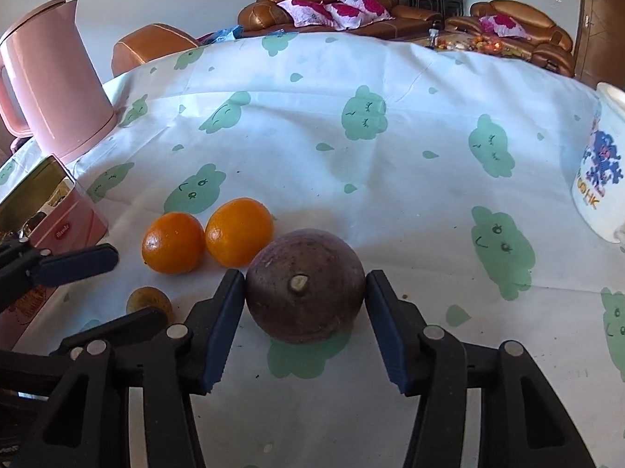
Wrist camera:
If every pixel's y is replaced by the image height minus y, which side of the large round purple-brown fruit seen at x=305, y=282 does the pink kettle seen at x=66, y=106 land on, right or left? left
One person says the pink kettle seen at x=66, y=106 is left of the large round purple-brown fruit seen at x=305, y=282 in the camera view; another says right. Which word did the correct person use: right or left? left
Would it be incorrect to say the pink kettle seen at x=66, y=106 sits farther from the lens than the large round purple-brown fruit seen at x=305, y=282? no
